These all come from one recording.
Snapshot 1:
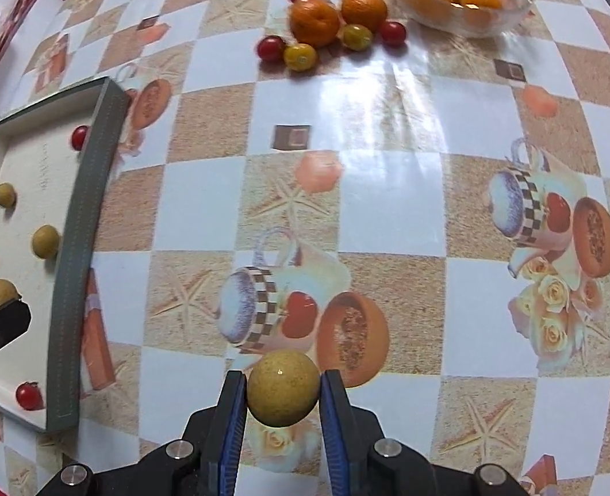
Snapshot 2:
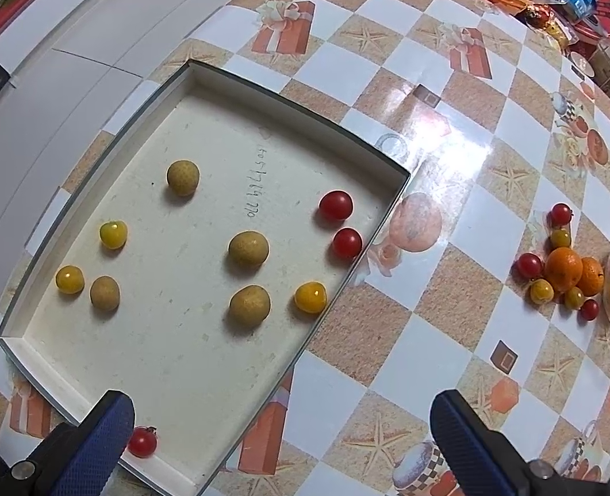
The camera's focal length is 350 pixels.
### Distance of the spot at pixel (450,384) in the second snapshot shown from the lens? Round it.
As far as I can tell, the spot at pixel (450,384) in the second snapshot shown is 0.25 m from the camera.

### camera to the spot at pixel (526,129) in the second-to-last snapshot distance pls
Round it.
The depth of the spot at pixel (526,129) in the second-to-last snapshot is 0.20 m.

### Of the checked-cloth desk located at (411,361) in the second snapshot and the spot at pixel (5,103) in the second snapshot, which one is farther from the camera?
Of the spot at pixel (5,103) in the second snapshot and the checked-cloth desk located at (411,361) in the second snapshot, the more remote from the camera is the spot at pixel (5,103) in the second snapshot.

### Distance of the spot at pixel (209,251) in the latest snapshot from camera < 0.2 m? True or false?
False

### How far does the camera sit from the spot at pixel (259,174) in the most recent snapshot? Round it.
Looking through the camera, the spot at pixel (259,174) in the most recent snapshot is about 0.28 m away.

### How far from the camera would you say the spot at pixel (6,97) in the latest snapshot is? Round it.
Measured from the camera, the spot at pixel (6,97) in the latest snapshot is 0.95 m away.

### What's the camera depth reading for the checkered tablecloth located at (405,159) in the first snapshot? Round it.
The estimated depth of the checkered tablecloth located at (405,159) in the first snapshot from the camera is 0.21 m.

